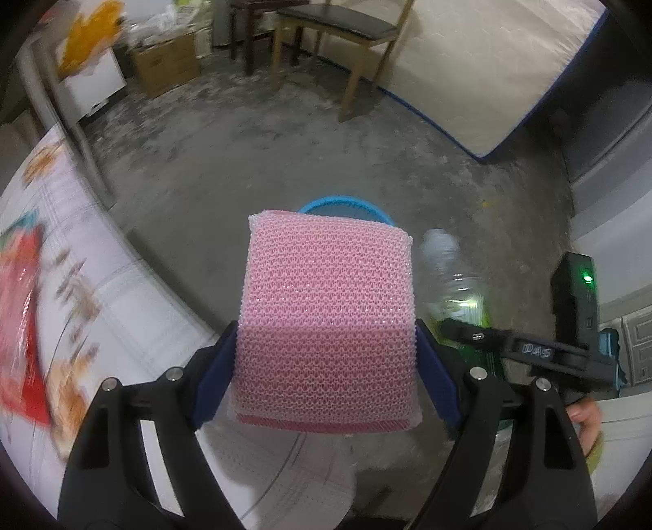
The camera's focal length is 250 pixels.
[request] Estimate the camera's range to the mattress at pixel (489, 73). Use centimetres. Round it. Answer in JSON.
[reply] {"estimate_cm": 68}
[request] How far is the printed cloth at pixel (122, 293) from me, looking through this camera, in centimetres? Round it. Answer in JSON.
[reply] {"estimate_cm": 15}
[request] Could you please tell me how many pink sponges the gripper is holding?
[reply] The gripper is holding one pink sponge.
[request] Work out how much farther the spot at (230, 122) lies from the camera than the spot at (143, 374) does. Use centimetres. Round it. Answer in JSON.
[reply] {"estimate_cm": 70}
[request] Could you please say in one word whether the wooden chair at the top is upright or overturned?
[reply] Upright
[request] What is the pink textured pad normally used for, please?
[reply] Scrubbing and washing dishes
